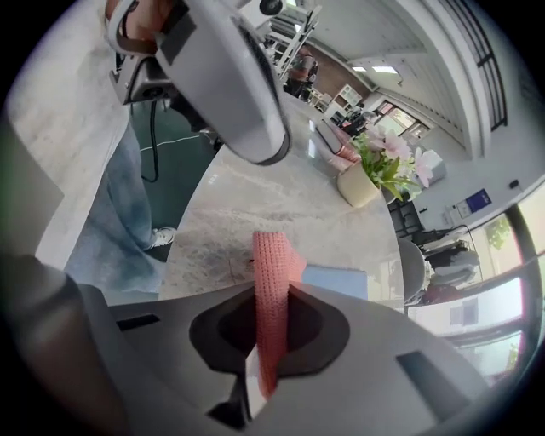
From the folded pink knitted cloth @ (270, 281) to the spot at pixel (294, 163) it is 250 mm.
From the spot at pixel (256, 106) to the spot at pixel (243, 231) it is 135 mm.
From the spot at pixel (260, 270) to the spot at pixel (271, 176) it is 173 mm.
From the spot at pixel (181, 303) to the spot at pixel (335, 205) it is 301 mm.
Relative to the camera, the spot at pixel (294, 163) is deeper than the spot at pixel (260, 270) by 188 mm.
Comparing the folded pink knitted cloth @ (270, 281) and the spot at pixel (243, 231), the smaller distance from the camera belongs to the folded pink knitted cloth @ (270, 281).
